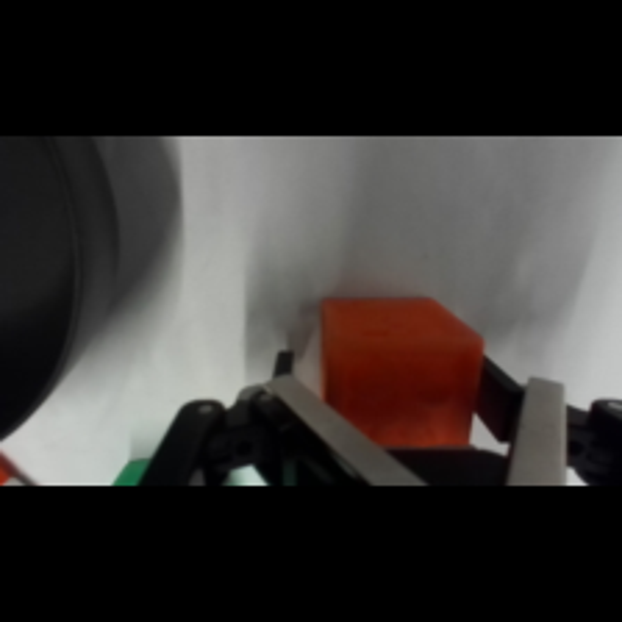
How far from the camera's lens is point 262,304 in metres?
0.158

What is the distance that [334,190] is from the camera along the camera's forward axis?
0.472 feet

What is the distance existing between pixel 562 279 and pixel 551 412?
0.088 metres

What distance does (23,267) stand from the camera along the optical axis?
0.152 metres

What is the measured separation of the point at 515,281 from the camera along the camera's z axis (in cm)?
15.5

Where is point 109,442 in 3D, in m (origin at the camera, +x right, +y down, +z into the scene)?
(-0.109, 0.069, 0.181)

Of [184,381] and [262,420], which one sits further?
[184,381]

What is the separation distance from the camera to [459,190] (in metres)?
0.144

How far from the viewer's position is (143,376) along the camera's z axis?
0.557 feet

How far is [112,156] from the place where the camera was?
140 millimetres

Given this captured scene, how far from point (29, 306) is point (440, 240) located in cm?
19.0

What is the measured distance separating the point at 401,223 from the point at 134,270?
0.122 m

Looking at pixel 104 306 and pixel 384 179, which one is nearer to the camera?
pixel 104 306

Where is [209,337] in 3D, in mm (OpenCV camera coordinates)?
(-50, 11, 164)

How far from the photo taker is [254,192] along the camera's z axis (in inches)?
5.68

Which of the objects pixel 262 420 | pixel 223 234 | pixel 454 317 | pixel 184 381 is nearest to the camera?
pixel 262 420

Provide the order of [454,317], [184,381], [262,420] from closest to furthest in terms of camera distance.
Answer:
[262,420] → [454,317] → [184,381]

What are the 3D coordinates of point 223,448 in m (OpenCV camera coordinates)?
(-0.026, 0.039, 0.098)

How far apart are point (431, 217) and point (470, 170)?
2.4 centimetres

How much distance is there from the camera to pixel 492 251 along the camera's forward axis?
151 mm

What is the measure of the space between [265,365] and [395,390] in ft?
0.247

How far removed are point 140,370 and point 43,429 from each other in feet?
0.219

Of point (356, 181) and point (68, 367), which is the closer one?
point (68, 367)
